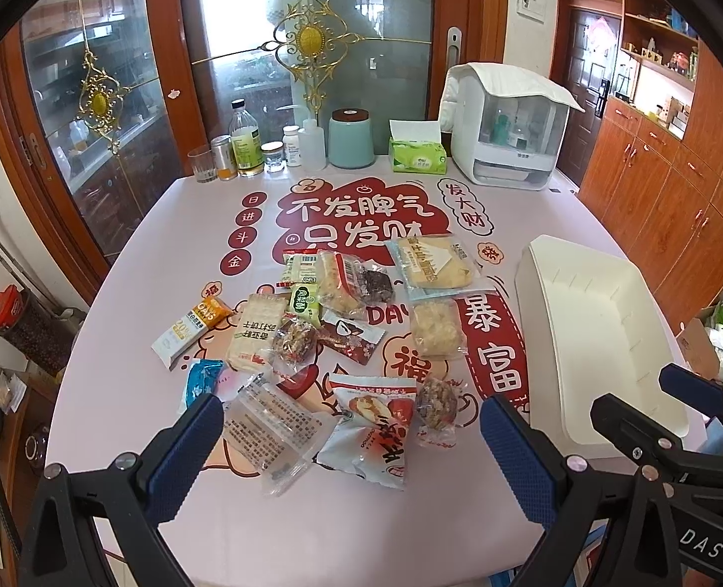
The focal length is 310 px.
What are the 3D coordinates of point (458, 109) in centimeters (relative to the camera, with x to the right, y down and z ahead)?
(23.3, -43.6, 60.7)

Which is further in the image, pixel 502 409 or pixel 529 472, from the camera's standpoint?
pixel 502 409

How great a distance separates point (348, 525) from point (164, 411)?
25.5 cm

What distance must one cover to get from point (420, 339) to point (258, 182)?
0.539m

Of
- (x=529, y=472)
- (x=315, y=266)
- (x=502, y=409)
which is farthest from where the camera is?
(x=315, y=266)

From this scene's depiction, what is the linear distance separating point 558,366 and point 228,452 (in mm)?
361

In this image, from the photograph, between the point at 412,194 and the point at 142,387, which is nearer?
the point at 142,387

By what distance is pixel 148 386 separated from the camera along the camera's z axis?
324 mm

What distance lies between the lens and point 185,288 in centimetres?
44.0

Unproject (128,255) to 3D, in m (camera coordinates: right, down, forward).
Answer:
(-0.487, -0.089, 0.506)

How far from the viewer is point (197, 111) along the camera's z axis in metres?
0.602

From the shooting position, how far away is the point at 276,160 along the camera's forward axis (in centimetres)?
69.1

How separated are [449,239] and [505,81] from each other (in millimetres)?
386

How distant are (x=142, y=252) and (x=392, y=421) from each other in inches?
22.54

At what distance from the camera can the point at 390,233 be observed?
1.729ft

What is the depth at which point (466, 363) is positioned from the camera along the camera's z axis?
360 millimetres

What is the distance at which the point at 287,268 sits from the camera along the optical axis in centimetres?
44.0

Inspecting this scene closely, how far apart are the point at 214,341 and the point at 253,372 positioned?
0.081m

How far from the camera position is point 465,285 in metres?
0.404

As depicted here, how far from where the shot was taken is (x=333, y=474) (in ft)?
0.894

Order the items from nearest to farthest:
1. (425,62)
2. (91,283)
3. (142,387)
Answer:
(142,387) → (425,62) → (91,283)

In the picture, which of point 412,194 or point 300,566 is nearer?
point 300,566

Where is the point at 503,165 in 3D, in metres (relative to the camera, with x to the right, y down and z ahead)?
(0.329, -0.300, 0.614)
